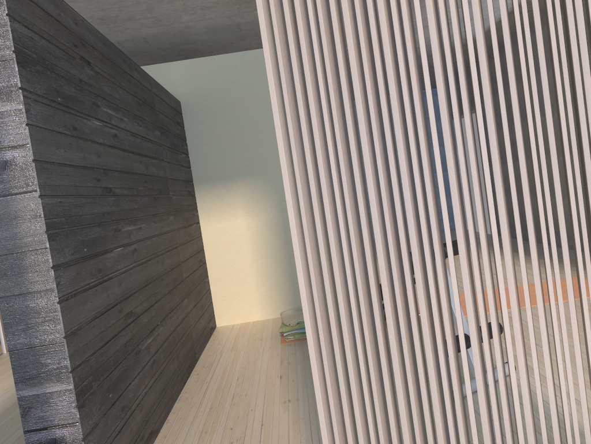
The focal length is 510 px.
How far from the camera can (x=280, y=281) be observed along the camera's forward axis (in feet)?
16.0

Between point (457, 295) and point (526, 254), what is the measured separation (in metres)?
5.46

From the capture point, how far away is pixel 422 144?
1291mm

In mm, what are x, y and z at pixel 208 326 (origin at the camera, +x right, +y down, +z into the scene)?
(-762, 908, 4462)

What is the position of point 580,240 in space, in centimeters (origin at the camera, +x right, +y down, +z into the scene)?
(325, 21, 582)

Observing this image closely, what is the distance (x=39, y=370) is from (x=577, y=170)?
183 centimetres

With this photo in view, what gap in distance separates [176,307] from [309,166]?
2447 millimetres

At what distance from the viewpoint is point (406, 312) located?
1.34 meters

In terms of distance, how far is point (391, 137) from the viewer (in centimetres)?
130

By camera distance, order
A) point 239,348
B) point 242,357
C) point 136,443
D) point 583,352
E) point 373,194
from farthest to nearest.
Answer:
1. point 239,348
2. point 242,357
3. point 583,352
4. point 136,443
5. point 373,194

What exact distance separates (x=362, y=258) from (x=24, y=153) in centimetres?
125

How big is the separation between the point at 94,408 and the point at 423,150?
1568mm

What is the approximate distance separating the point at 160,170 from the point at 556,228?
5005mm

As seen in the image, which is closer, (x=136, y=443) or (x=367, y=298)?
(x=367, y=298)

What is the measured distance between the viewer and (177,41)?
16.3ft

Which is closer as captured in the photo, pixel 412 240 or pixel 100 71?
pixel 412 240

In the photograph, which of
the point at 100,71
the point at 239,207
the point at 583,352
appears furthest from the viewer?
the point at 239,207

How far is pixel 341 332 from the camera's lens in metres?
1.35

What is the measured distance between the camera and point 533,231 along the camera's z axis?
4.28 feet

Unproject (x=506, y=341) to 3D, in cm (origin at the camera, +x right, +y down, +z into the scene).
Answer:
(54, 31, 132)

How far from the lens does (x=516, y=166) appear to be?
23.5 ft

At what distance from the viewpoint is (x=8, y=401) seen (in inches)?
142
